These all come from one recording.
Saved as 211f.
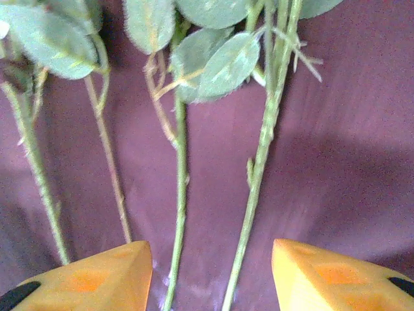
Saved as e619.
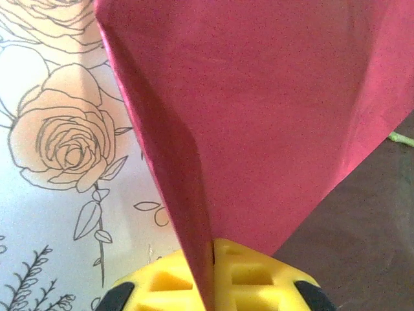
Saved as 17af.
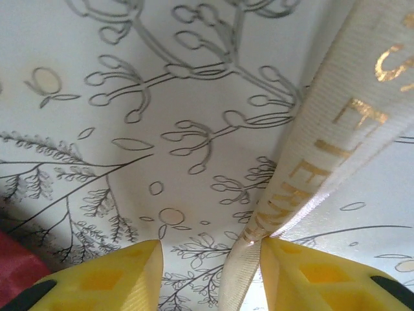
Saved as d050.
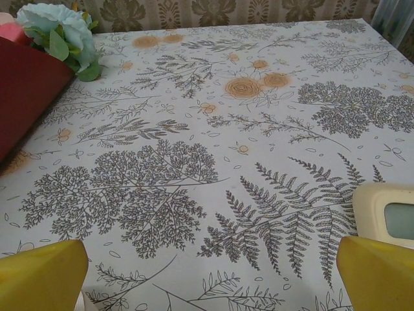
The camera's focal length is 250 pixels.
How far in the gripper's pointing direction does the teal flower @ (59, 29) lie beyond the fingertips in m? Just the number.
0.249

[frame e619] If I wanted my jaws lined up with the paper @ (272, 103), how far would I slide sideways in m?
right 0.025

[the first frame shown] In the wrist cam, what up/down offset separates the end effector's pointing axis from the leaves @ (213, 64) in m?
up 0.061

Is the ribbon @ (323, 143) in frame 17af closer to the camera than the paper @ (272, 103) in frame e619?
yes

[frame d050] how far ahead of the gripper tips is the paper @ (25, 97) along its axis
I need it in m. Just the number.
0.164

